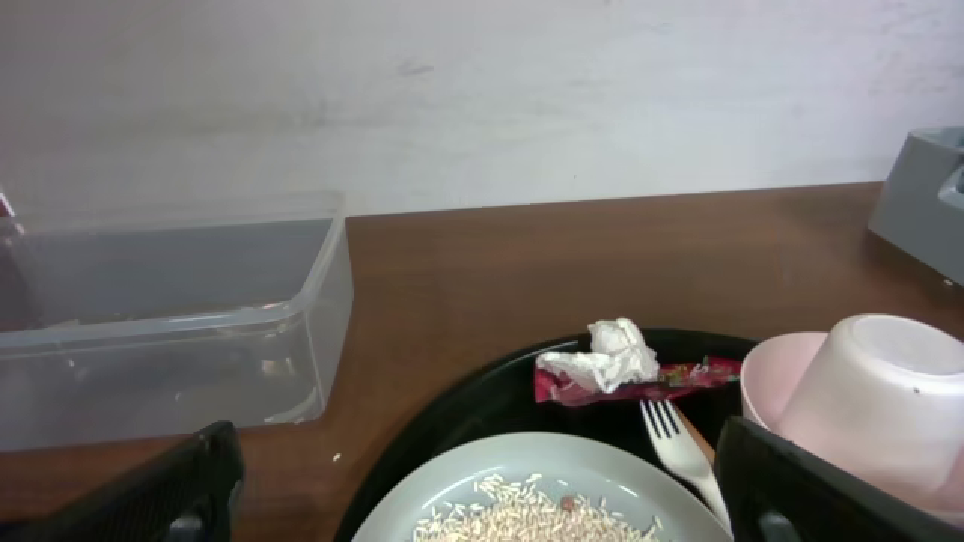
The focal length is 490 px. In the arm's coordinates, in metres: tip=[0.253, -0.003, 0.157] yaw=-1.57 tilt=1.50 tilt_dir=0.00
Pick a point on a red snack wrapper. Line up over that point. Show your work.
Red snack wrapper: at (696, 375)
Spot straight below the gripper: below the picture
Error right in the picture ≈ 0.129 m
Error up in the picture ≈ 0.171 m
Picture right, in the arm's axes = (cos(yaw), sin(yaw)) = (cos(-1.57), sin(-1.57)) = (0.001, -1.000)
Picture up, in the arm's axes = (-sin(yaw), cos(yaw)) = (1.000, 0.001)
Move = error right × picture right + error up × picture up = 0.129 × (0.001, -1.000) + 0.171 × (1.000, 0.001) = (0.171, -0.129) m
Target = tip + move = (0.253, -0.003) + (0.171, -0.129) = (0.424, -0.132) m
Length of the move = √(0.171² + (-0.129)²) = 0.214 m
Lined up already (within 0.02 m)? 0.214 ≥ 0.02, so no
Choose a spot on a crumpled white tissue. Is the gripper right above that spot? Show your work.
Crumpled white tissue: at (612, 354)
Spot straight below the gripper: below the picture
Error right in the picture ≈ 0.077 m
Error up in the picture ≈ 0.183 m
Picture right, in the arm's axes = (cos(yaw), sin(yaw)) = (cos(-1.57), sin(-1.57)) = (0.001, -1.000)
Picture up, in the arm's axes = (-sin(yaw), cos(yaw)) = (1.000, 0.001)
Move = error right × picture right + error up × picture up = 0.077 × (0.001, -1.000) + 0.183 × (1.000, 0.001) = (0.183, -0.077) m
Target = tip + move = (0.253, -0.003) + (0.183, -0.077) = (0.436, -0.080) m
Length of the move = √(0.183² + (-0.077)²) = 0.199 m
Lined up (within 0.02 m)? 0.199 ≥ 0.02, so no
